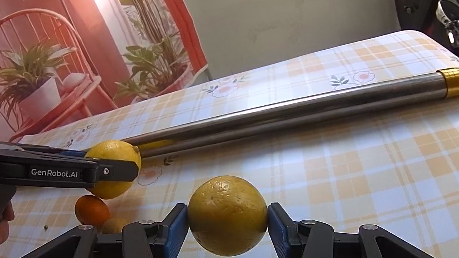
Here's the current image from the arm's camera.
**To set a cup down as far from the yellow plaid floral cloth near (448, 175) as possible, which side of the image should it go on, right or left?**
Left.

**If you read the photo like a line of Hebrew text, does the yellow plaid floral cloth near (448, 175) come before or after the middle?**
Before.

